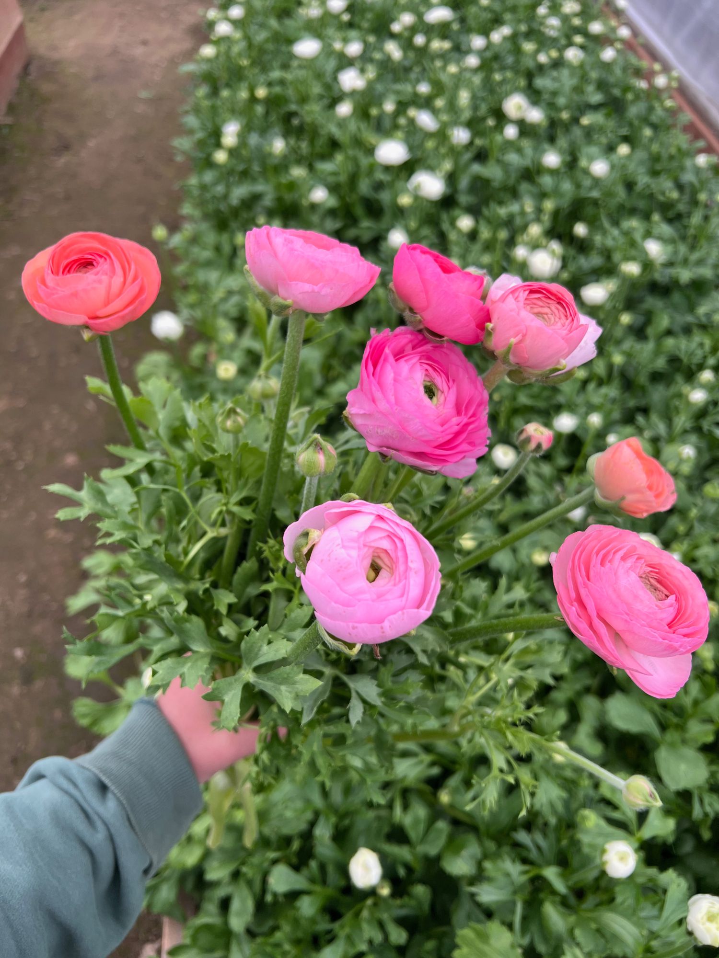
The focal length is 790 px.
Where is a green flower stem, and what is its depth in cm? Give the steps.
Position in the image: (278, 431)
Endpoints: (251, 557), (299, 310)
Apparent size = √((299 - 251)² + (557 - 310)²) = 252 px
True size ≈ 16.2 cm
Depth = focal length · true size / apparent size = 790 · 16.2 / 252 = 50.8 cm
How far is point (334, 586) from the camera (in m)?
0.368
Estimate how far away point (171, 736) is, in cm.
66.2
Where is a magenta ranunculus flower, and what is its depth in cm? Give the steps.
Position in the image: (632, 605)
Endpoints: (572, 532), (689, 672)
Apparent size = √((689 - 572)² + (672 - 532)²) = 182 px
True size ≈ 9.3 cm
Depth = focal length · true size / apparent size = 790 · 9.3 / 182 = 40.4 cm
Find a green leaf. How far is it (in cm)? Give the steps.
Position in the image: (286, 686)
Endpoints: (252, 682), (320, 684)
Apparent size = √((320 - 252)² + (684 - 682)²) = 68 px
True size ≈ 4.1 cm
Depth = focal length · true size / apparent size = 790 · 4.1 / 68 = 47.6 cm
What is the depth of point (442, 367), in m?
0.436
